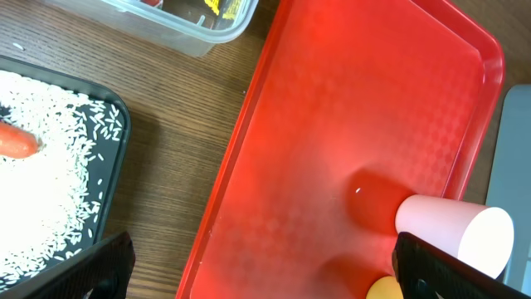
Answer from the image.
Operator: Split the photo with one vertical cut so the cup at pixel column 467, row 228 and the carrot at pixel column 19, row 145 land in different parts: is the carrot at pixel column 19, row 145 in the right or left part?
Robot: left
Operator: A graduated filter darkens the photo progressively toward its top edge. Which of the carrot at pixel column 19, row 145 or the cup at pixel column 467, row 228 gets darkened more?
Robot: the carrot
Operator: If the cup at pixel column 467, row 228 stays put and the carrot at pixel column 19, row 145 is nudged so they separate, which way is the carrot at pixel column 19, row 145 nudged, right or left, as the camera sees it?
Robot: left
Operator: Is the pixel column number of the black tray at pixel column 104, row 170 lower than that of the image's centre column?
Robot: yes
